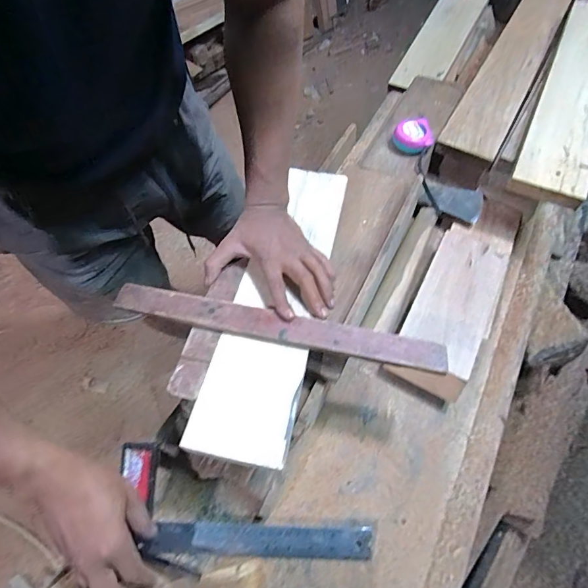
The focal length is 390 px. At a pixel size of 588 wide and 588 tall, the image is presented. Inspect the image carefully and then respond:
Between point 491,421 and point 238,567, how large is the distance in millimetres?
388

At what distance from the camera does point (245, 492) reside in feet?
1.683

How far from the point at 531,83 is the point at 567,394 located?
77.7 cm

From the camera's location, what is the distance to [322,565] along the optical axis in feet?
1.561

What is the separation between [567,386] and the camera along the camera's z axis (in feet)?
3.383

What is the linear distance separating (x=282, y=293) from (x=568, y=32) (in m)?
0.928

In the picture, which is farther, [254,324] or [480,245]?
[480,245]

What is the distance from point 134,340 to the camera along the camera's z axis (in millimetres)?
1247

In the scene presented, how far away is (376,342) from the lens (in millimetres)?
450

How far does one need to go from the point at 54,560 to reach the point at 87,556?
87.5 cm

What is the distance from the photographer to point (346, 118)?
1825 mm

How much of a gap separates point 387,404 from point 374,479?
99 mm

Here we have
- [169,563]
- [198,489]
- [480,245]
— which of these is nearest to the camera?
[169,563]

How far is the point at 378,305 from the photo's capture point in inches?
24.65

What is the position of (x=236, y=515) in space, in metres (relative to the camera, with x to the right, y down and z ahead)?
(-0.071, 0.273, 0.498)

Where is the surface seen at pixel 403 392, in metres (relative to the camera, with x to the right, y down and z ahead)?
(0.159, 0.142, 0.575)

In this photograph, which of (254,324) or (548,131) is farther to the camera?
(548,131)

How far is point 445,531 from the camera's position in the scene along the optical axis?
497 millimetres

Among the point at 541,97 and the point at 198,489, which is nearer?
the point at 198,489

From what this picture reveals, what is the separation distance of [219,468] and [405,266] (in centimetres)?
41.1

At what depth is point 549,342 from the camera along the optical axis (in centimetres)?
76.0

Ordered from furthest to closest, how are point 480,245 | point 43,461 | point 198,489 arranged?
point 480,245, point 198,489, point 43,461

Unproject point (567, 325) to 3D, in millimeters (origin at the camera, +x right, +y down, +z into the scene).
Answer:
(526, 60, 756)
